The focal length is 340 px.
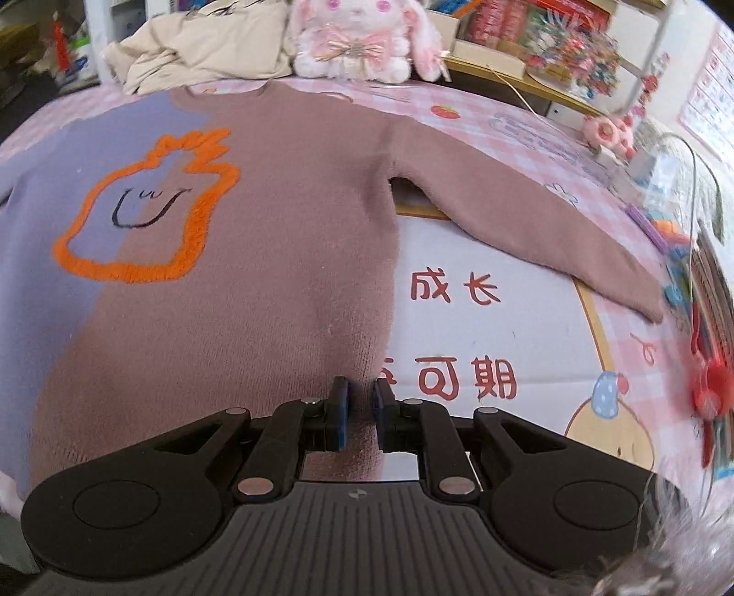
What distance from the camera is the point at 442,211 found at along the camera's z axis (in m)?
0.242

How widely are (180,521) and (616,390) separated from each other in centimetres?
26.1

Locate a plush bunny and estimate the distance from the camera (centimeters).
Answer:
(362,37), 33.3 centimeters

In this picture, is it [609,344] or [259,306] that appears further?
[609,344]

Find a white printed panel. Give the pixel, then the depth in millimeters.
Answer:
(480, 321), 205 millimeters

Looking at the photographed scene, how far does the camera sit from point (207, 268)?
198 millimetres

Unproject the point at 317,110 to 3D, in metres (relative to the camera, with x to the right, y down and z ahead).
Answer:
(-0.038, -0.201, 0.310)

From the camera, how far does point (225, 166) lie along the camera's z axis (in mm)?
253

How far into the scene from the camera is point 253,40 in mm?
350

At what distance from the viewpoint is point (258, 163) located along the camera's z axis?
25.7 centimetres

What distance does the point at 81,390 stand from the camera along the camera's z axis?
0.143 meters

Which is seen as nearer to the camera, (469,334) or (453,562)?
(453,562)

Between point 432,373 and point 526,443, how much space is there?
112 millimetres

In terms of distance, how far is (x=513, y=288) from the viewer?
0.731ft

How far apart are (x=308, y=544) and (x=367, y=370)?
0.369ft

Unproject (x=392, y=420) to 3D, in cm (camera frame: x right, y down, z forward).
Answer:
(1.1, 3.3, 9.4)

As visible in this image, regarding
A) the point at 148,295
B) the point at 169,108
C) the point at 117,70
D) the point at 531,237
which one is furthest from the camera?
the point at 117,70

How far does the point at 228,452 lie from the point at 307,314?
0.119 meters

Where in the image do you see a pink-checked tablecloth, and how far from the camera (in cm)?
(527, 129), 39.0 cm

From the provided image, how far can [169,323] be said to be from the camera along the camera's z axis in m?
0.175
